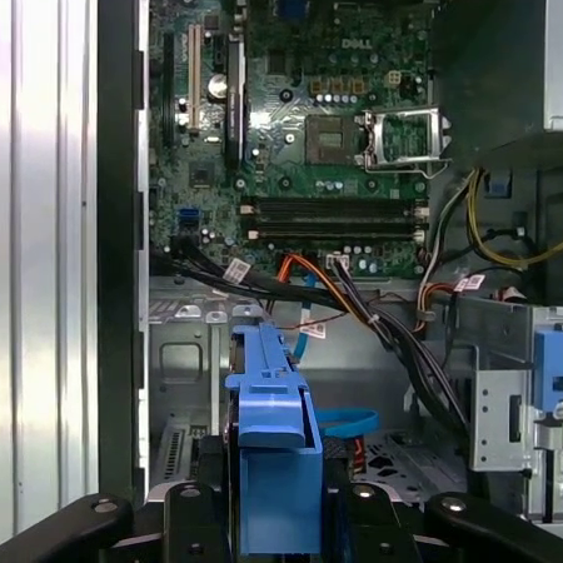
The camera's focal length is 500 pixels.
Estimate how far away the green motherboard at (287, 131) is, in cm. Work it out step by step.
Actual span ≈ 20.9 cm
Opposite edges: (278, 264), (295, 20)
Span in the image = √((295 - 278)² + (264 - 20)²) = 245 px
Distance = focal length × actual span / span in the image = 500 × 20.9 / 245 = 42.7 cm
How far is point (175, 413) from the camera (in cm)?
43.6
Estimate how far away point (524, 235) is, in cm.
44.4
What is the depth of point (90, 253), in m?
0.44
